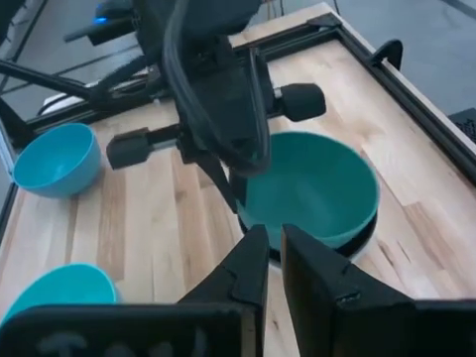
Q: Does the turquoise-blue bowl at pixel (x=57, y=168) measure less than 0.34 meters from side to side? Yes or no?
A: Yes
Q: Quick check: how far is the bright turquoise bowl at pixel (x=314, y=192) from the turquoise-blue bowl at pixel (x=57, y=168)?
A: Approx. 0.490 meters
